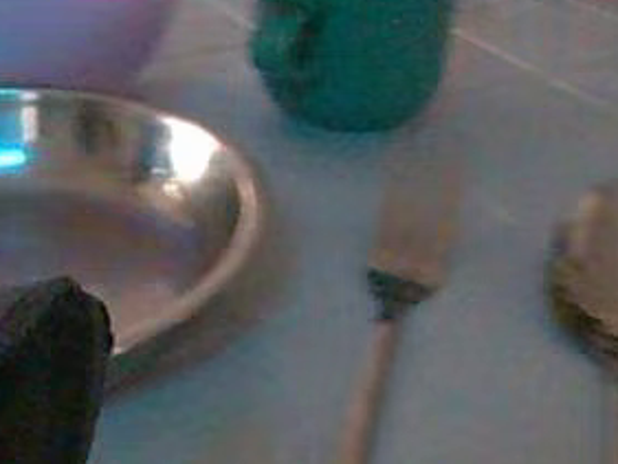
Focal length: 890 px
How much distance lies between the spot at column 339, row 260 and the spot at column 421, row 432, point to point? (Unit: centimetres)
7.6 cm.
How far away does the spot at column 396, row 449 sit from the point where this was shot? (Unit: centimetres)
19.9 cm.
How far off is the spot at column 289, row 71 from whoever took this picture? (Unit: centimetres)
33.4 cm.
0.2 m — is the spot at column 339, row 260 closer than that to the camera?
No.
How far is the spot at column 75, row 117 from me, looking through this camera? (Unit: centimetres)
28.7 cm.
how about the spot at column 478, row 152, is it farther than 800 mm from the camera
No.
